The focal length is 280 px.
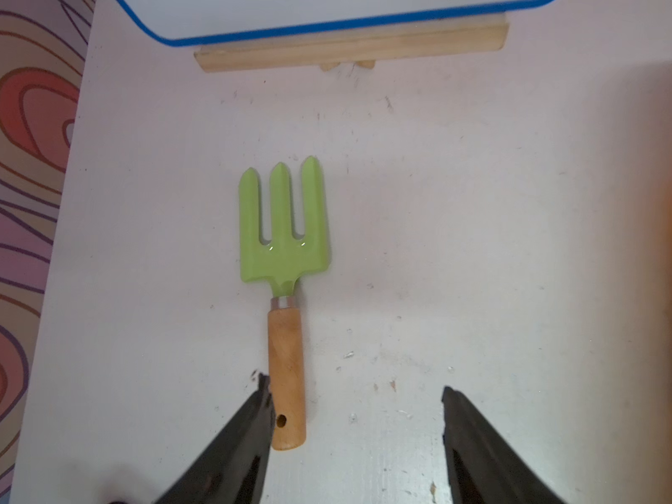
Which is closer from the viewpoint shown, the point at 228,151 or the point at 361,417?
the point at 361,417

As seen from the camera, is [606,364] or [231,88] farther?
[231,88]

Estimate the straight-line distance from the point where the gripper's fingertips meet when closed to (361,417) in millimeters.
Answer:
110

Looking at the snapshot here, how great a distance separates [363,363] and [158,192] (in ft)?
0.723

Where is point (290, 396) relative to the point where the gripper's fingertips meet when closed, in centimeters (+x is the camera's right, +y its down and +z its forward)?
(-3.4, 3.6, 8.4)

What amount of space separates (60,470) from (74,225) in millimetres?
185

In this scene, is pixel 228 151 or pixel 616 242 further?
pixel 228 151

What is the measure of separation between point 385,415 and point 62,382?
0.262 metres

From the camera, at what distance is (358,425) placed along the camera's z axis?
0.624ft

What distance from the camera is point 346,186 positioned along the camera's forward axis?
0.218 meters

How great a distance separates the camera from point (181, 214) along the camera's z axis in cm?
24.6

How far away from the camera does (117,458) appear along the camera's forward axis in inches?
8.83

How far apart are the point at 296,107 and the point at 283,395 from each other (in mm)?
207

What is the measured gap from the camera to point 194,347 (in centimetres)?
22.5

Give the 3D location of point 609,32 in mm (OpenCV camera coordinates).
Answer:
(203, -152, 193)

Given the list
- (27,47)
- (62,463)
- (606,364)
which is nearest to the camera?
(606,364)

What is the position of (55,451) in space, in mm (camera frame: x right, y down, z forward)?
(-218, 146, 236)

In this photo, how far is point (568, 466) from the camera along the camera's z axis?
0.160 m

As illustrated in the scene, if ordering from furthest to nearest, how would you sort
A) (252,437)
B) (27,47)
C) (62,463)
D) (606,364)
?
1. (27,47)
2. (62,463)
3. (606,364)
4. (252,437)

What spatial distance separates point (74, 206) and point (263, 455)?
0.301m

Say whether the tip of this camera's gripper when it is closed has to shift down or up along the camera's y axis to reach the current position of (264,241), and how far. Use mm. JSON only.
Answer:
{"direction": "up", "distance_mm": 57}

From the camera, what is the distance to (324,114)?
0.762 ft

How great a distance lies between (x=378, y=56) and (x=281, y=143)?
0.316 feet

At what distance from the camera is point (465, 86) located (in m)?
0.210

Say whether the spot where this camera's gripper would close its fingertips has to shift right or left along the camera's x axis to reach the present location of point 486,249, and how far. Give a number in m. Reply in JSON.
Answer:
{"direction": "right", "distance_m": 0.098}

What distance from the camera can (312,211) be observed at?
21.6 cm

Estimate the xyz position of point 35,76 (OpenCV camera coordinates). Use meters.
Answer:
(-0.298, -0.164, 0.297)
